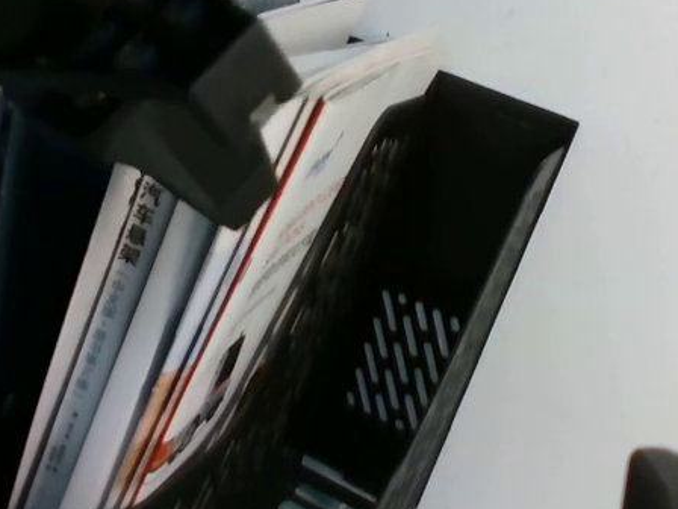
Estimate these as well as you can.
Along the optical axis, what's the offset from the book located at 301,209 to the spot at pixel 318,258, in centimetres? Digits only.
7.0
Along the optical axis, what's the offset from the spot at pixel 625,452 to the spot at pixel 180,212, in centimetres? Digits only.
-21.2
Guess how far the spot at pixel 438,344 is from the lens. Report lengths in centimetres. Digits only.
58.2
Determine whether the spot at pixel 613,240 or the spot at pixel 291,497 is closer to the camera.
spot at pixel 613,240
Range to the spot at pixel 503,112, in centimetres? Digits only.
51.7
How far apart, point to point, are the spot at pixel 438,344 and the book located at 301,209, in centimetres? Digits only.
21.5
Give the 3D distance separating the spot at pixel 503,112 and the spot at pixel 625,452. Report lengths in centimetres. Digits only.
21.5
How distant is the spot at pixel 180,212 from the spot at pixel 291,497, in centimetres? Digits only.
33.3
